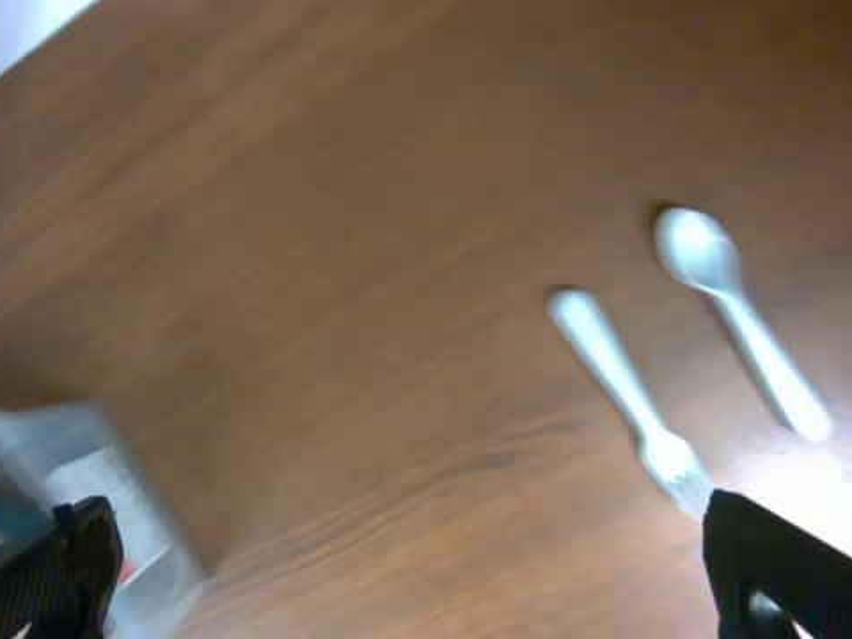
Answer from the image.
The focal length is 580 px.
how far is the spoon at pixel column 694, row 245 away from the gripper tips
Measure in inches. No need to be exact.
13 inches
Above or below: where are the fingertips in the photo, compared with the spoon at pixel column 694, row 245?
below
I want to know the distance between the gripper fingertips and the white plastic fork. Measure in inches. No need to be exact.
13 inches
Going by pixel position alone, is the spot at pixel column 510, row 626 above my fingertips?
no
